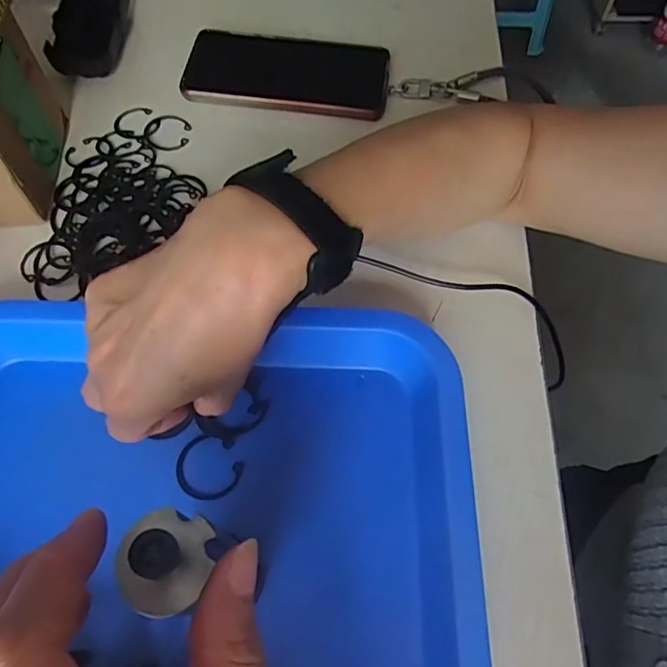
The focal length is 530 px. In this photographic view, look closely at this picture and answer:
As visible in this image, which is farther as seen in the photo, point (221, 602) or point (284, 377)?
point (284, 377)

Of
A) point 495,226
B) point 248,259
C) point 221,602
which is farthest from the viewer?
point 495,226

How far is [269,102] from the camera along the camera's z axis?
41.5 centimetres

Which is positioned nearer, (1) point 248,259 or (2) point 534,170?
(1) point 248,259

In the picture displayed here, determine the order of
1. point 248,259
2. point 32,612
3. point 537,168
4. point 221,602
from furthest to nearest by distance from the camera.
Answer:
point 537,168 → point 248,259 → point 221,602 → point 32,612

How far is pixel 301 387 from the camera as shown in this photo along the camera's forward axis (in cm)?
31.9

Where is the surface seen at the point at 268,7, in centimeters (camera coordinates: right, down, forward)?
(-6.5, -32.9, 53.2)

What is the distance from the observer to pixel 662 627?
0.243 m

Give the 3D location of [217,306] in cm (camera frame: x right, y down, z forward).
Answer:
(-4.7, -1.1, 21.2)

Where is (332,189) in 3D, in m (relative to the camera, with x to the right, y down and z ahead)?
(0.000, -0.065, 0.237)

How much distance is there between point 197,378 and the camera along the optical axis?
22.4 cm

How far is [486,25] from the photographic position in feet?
1.532

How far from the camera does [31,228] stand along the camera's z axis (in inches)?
14.64

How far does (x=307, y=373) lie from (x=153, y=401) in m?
0.113

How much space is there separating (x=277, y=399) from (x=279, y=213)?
0.132 metres

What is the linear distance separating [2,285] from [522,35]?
1699 millimetres

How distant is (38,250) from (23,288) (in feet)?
0.098

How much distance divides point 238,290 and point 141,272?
47 mm

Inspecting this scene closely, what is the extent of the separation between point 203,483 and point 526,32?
173.6 cm

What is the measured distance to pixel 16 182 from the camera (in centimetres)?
33.7

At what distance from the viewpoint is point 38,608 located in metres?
0.112

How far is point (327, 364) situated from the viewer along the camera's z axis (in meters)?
0.320

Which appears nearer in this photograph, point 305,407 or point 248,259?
point 248,259
